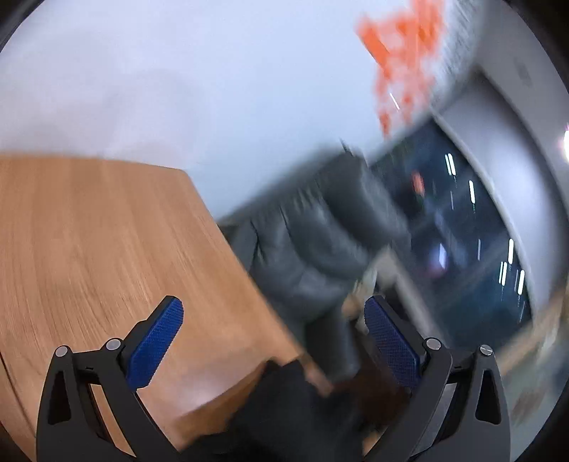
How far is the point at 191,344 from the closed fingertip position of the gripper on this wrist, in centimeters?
25.4

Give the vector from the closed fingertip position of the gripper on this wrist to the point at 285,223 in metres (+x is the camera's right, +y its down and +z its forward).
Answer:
(0.026, -0.087, 0.871)

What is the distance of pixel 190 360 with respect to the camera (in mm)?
275

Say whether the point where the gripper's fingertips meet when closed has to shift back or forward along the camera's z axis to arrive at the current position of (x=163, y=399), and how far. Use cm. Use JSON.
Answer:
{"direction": "forward", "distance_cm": 7.0}

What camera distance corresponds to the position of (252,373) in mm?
335

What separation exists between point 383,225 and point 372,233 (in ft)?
0.230

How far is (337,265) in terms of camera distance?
104.1 centimetres

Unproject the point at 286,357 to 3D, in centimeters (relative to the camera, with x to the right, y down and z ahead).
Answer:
(1.6, 26.2, 41.8)

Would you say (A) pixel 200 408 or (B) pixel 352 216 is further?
(B) pixel 352 216

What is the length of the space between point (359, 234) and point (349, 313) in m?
0.566

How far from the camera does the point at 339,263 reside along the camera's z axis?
40.89 inches

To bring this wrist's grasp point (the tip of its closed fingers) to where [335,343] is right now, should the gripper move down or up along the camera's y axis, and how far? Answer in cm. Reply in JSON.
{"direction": "down", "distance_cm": 47.2}

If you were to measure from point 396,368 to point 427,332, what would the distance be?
1.999m

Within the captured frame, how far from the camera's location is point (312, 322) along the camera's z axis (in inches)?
43.21

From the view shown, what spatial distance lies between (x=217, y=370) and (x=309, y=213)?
2.600 ft

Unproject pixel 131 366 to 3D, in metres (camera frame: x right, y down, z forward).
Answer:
(-0.052, 0.046, 0.053)

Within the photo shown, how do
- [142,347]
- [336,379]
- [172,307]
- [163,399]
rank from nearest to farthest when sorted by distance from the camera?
1. [142,347]
2. [172,307]
3. [163,399]
4. [336,379]

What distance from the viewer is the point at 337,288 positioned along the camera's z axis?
1.087 meters

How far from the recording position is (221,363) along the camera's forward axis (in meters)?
0.309

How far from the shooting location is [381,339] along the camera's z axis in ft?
0.290

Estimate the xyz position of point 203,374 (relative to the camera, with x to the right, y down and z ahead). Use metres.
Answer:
(-0.117, 0.214, 0.272)

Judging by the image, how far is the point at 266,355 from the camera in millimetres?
386

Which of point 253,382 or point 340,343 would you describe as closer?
point 253,382

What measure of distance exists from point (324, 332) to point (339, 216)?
1.874 feet

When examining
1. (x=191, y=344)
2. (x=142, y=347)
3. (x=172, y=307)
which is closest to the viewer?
(x=142, y=347)

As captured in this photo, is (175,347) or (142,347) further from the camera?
(175,347)
